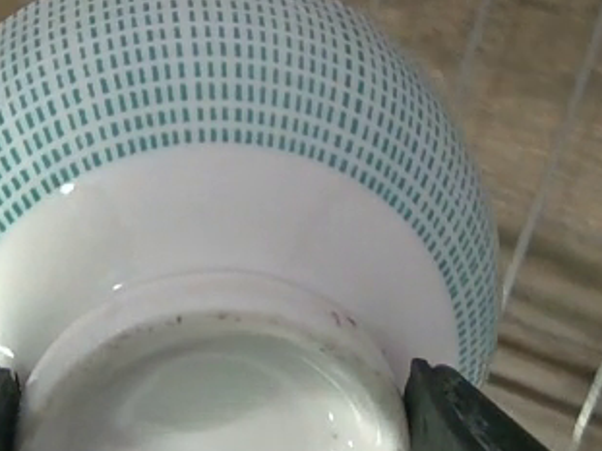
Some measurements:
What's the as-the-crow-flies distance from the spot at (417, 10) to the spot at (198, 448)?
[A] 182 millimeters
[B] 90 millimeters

A

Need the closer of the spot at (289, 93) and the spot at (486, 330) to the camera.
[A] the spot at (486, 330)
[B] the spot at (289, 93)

B

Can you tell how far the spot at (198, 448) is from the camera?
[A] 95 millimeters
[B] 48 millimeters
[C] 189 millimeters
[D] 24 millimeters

A

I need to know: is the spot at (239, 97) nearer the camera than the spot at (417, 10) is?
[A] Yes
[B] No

A

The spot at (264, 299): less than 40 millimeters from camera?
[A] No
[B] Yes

A

